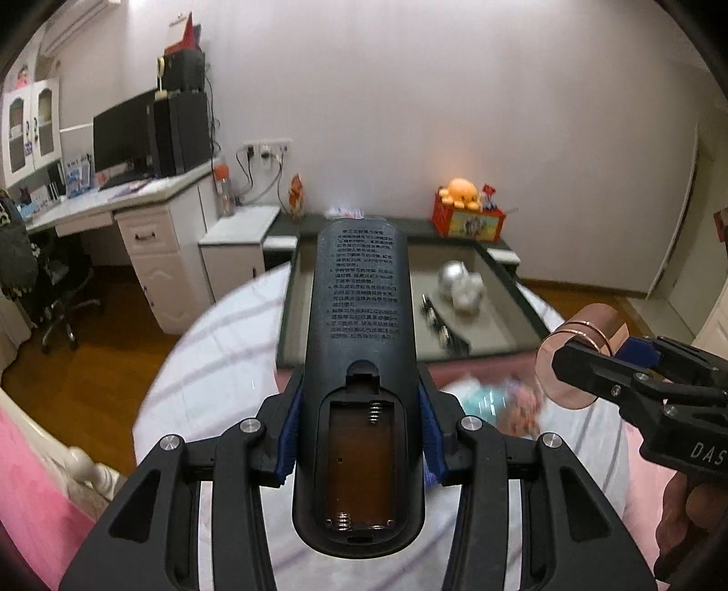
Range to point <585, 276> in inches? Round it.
66 inches
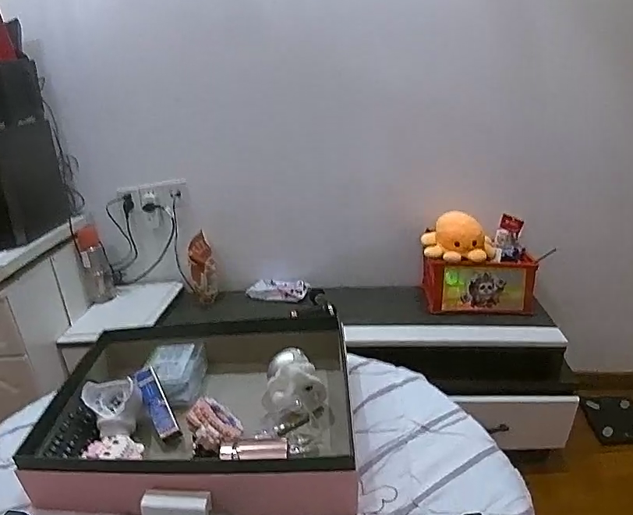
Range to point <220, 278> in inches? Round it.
63 inches
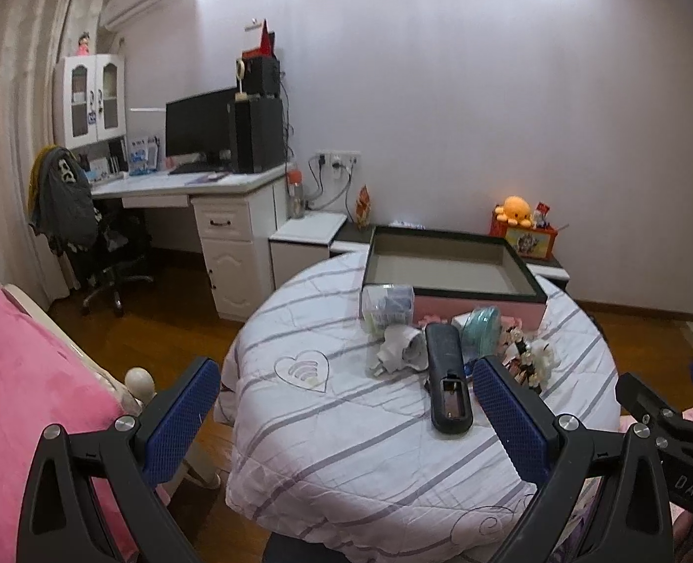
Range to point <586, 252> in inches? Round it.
56 inches
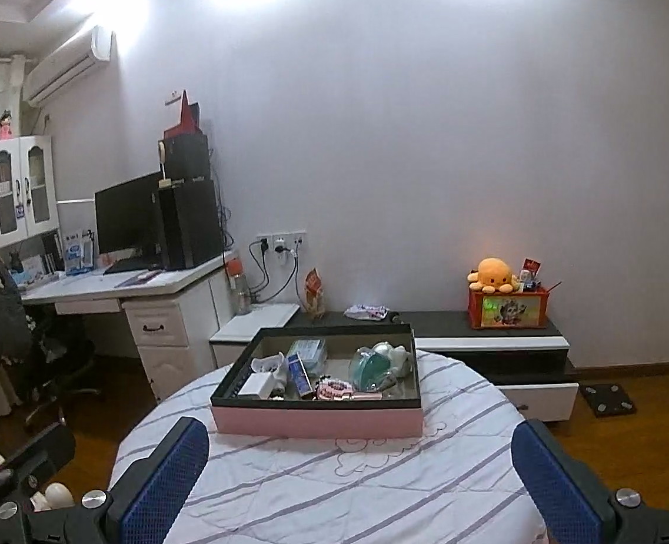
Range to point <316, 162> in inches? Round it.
62 inches
